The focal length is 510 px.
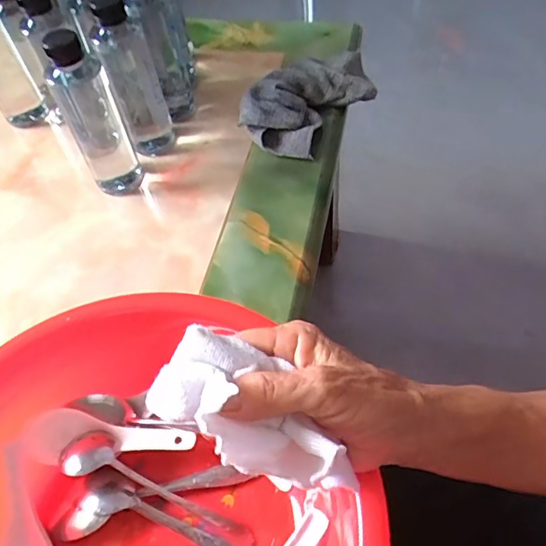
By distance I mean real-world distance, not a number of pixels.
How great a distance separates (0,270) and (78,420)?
242mm

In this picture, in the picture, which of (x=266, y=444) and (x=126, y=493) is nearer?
(x=266, y=444)

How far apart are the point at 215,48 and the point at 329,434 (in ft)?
2.10

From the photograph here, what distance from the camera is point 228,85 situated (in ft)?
2.22

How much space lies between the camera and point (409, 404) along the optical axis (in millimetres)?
267

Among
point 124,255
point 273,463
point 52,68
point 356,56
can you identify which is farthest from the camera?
point 356,56

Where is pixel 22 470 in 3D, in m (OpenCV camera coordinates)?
(-0.182, 0.144, 0.371)

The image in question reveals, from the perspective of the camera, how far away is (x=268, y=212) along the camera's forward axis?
55.0 cm

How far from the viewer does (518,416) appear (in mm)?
290

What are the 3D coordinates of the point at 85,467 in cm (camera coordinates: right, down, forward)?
(-13.5, 14.0, 36.7)

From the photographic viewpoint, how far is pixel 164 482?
374 mm

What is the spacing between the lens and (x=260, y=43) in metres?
0.77

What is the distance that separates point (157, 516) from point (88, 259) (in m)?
0.29

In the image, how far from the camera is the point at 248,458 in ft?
0.81

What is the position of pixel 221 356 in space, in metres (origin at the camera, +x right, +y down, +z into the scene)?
(-0.026, 0.043, 0.263)

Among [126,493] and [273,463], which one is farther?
[126,493]

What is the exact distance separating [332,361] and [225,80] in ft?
1.72

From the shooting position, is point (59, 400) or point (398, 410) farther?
point (59, 400)

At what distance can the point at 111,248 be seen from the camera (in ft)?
1.79

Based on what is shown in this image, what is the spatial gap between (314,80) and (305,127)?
80 millimetres

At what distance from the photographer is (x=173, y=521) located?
0.36m

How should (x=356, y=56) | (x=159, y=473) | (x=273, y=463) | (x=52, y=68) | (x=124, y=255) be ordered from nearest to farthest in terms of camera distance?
1. (x=273, y=463)
2. (x=159, y=473)
3. (x=52, y=68)
4. (x=124, y=255)
5. (x=356, y=56)

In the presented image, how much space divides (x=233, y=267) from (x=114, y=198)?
0.18 m
